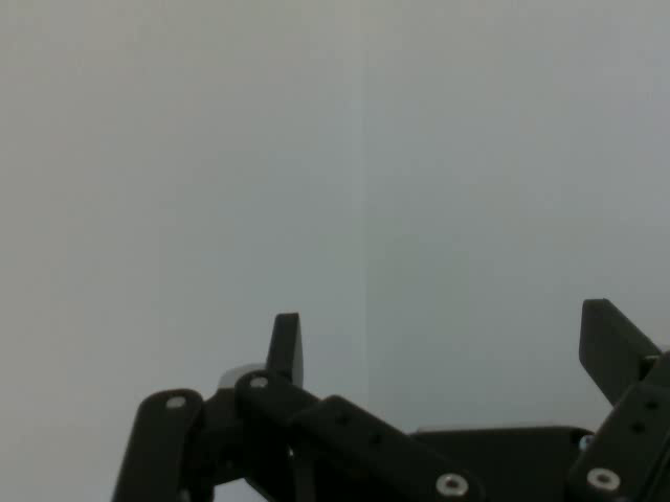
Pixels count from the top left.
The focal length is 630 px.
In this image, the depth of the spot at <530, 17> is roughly 1.003m.
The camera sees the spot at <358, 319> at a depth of 1.240m.
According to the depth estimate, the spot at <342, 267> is 1.175m from the camera.
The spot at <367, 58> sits 1.110m from the camera.
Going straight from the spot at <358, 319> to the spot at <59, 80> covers 0.697m.
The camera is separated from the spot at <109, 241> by 0.832m.
